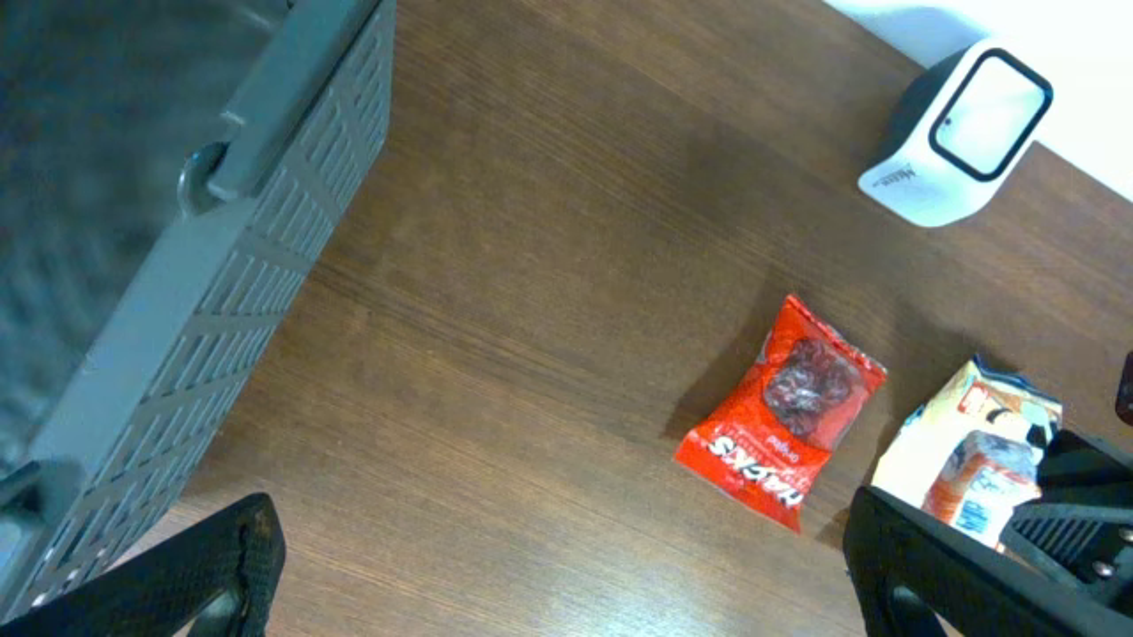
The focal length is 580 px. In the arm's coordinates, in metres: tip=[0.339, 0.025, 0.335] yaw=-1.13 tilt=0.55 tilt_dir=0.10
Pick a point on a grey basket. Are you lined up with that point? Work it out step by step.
Grey basket: pixel (112, 448)
Spot straight below the gripper: (472, 390)
Error right in the picture: about -0.106 m
Error up in the picture: about 0.001 m
Picture right, in the arm's axes = (cos(yaw), sin(yaw)) = (cos(-1.13), sin(-1.13)) = (0.427, -0.904)
Picture up, in the arm's axes = (-sin(yaw), cos(yaw)) = (0.904, 0.427)
Move = error right * picture right + error up * picture up = -0.106 * (0.427, -0.904) + 0.001 * (0.904, 0.427) = (-0.044, 0.096) m
New position = tip + move = (0.339, 0.025) + (-0.044, 0.096) = (0.295, 0.121) m
Distance to move = sqrt((-0.044)^2 + 0.096^2) = 0.106 m
Lined up (within 0.02 m)? 0.106 >= 0.02, so no
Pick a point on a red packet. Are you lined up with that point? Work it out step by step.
Red packet: pixel (762, 445)
Spot straight below the gripper: (472, 390)
Error right in the picture: about 0.222 m
Error up in the picture: about -0.040 m
Picture right, in the arm's axes = (cos(yaw), sin(yaw)) = (cos(-1.13), sin(-1.13)) = (0.427, -0.904)
Picture up, in the arm's axes = (-sin(yaw), cos(yaw)) = (0.904, 0.427)
Move = error right * picture right + error up * picture up = 0.222 * (0.427, -0.904) + (-0.040) * (0.904, 0.427) = (0.059, -0.218) m
New position = tip + move = (0.339, 0.025) + (0.059, -0.218) = (0.398, -0.193) m
Distance to move = sqrt(0.059^2 + (-0.218)^2) = 0.226 m
Lined up (within 0.02 m)? 0.226 >= 0.02, so no
